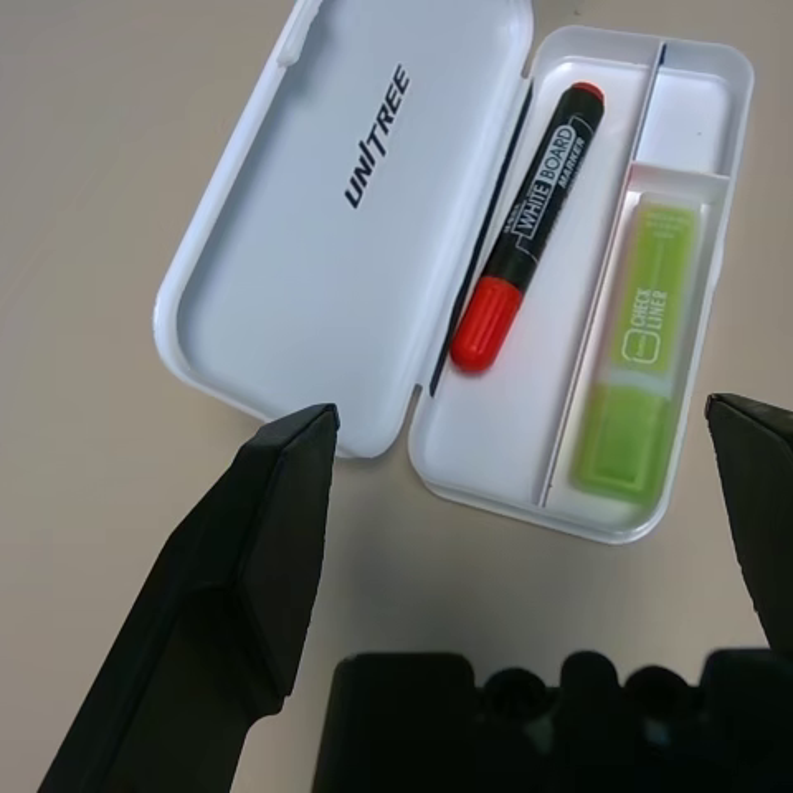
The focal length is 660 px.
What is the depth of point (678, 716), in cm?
6.2
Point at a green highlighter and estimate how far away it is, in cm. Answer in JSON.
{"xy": [620, 458], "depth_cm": 20.8}
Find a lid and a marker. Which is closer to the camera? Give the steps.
Lid: at (316, 273), depth ≈ 19.2 cm
Marker: at (517, 248), depth ≈ 23.2 cm
Depths: 19.2 < 23.2
Closer to the camera: lid
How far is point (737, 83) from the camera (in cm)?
26.2
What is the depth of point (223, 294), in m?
0.167
